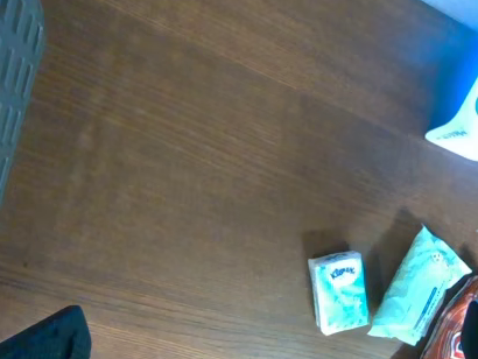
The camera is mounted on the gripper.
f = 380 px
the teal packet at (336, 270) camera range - 0.379 meters
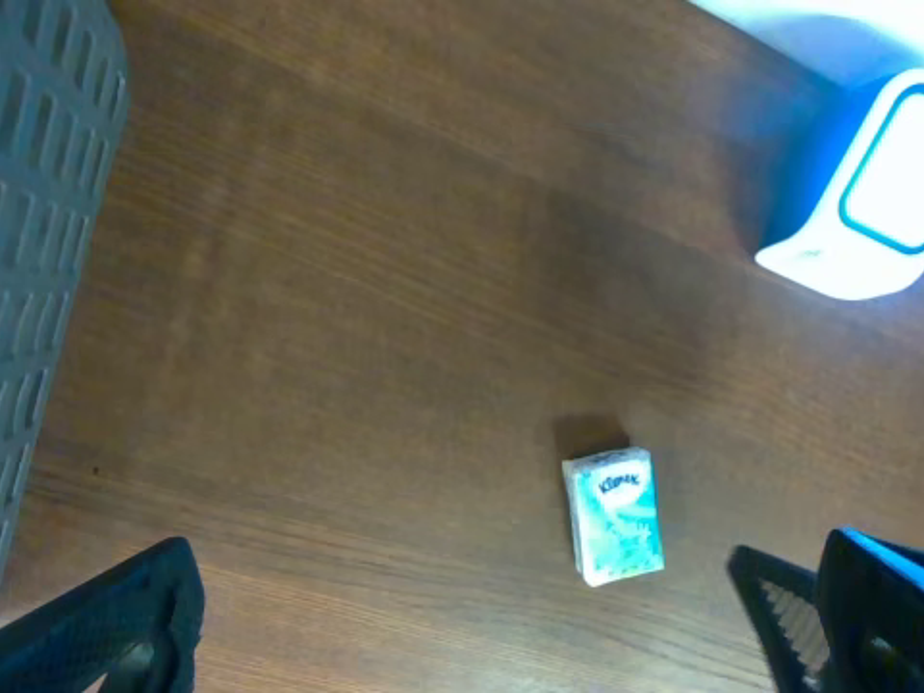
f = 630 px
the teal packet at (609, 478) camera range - 0.379 meters
